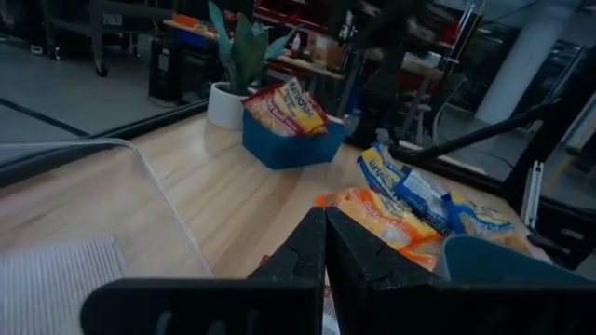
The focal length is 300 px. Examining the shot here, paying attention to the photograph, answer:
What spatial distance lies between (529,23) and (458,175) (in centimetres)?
487.4

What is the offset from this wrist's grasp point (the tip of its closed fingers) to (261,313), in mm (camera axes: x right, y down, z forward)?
(-15, -3, -75)

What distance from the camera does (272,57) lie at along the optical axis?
0.61m

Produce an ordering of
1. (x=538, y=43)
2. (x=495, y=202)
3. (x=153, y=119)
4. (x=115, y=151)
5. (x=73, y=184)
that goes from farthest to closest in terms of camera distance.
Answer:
(x=538, y=43)
(x=495, y=202)
(x=153, y=119)
(x=115, y=151)
(x=73, y=184)

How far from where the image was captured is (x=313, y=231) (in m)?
0.08

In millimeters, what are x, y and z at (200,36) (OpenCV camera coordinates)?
(-1037, -1394, 3129)

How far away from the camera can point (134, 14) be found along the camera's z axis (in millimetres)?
3653

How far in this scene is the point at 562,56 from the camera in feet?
13.58

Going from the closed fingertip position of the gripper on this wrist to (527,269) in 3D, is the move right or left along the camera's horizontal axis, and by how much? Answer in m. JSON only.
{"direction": "right", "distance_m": 0.182}

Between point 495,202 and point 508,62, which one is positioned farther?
point 508,62

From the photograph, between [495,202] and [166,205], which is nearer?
[166,205]

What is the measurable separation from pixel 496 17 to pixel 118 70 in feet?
17.31

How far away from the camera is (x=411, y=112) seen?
3209 millimetres

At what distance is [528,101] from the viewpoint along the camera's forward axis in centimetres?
441.4

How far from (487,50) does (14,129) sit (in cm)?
551.9

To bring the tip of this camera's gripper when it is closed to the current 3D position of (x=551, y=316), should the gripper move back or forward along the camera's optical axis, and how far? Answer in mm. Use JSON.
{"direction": "back", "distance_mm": 74}

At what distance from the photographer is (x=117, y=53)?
14.868 feet

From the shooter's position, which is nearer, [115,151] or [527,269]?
[527,269]

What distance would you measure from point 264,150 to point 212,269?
0.26 meters

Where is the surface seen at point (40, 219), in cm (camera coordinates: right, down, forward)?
(-26.3, 5.0, 30.3)

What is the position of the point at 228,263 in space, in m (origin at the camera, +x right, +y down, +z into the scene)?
(-0.076, 0.100, 0.322)

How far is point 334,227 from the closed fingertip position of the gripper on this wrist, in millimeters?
23

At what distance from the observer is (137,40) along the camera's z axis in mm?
4594

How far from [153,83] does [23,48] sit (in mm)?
1754

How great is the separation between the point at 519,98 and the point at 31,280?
550.8 cm

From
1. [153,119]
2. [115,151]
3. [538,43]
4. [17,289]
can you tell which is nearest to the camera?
[17,289]

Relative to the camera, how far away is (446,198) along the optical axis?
19.53 inches
